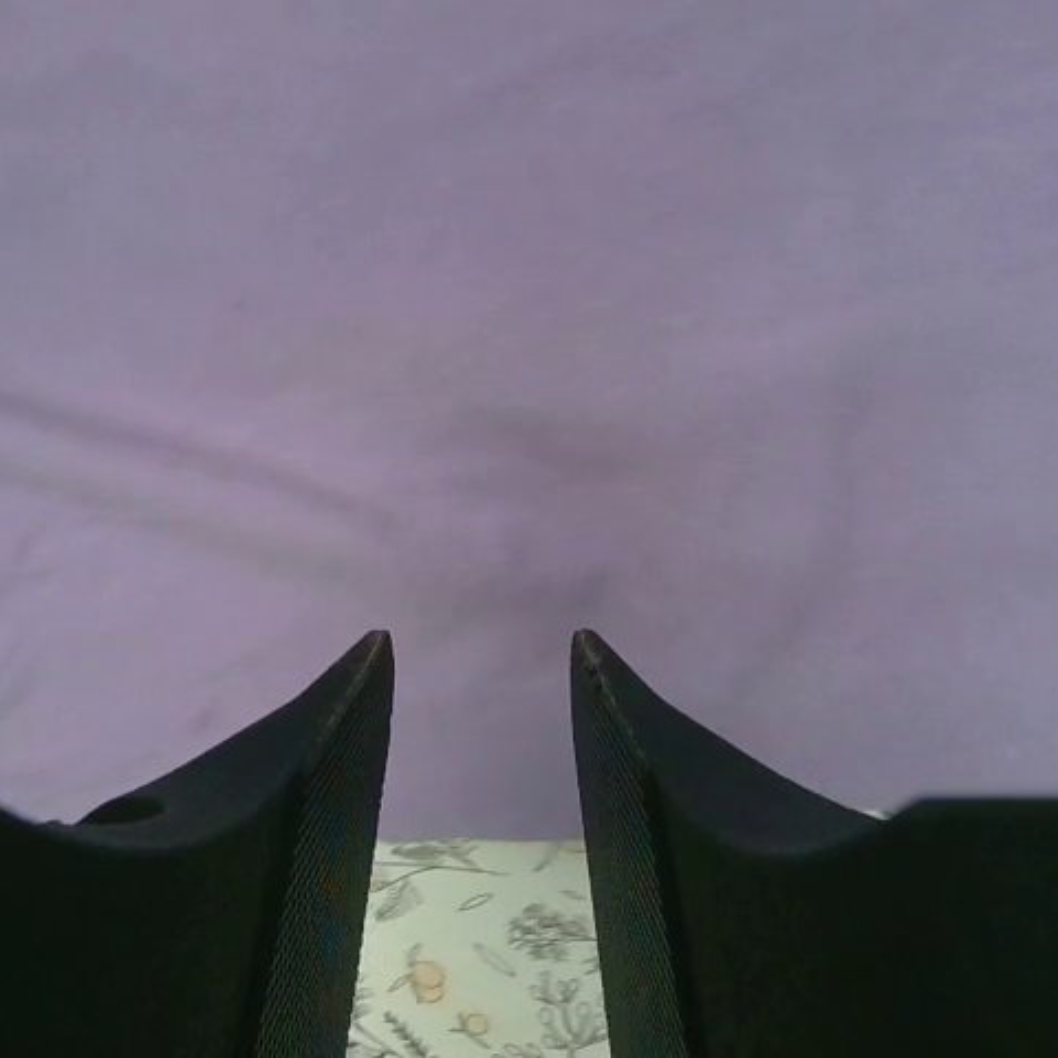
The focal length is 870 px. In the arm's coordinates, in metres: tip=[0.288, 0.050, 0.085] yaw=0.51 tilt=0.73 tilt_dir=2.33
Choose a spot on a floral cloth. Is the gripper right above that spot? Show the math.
Floral cloth: pixel (479, 964)
Spot straight below the gripper: (546, 566)
Offset right in the picture ~ -0.018 m
Offset up in the picture ~ -0.117 m
Picture right, in the arm's axes = (cos(yaw), sin(yaw)) = (cos(0.51), sin(0.51)) = (0.873, 0.488)
Picture up, in the arm's axes = (-sin(yaw), cos(yaw)) = (-0.488, 0.873)
Move = offset right * picture right + offset up * picture up = -0.018 * (0.873, 0.488) + (-0.117) * (-0.488, 0.873) = (0.041, -0.111) m
Goal = tip + move = (0.288, 0.050) + (0.041, -0.111) = (0.329, -0.061) m
Length of the move = sqrt(0.041**2 + (-0.111)**2) = 0.118 m
Lined up (within 0.02 m)? 0.118 >= 0.02, so no
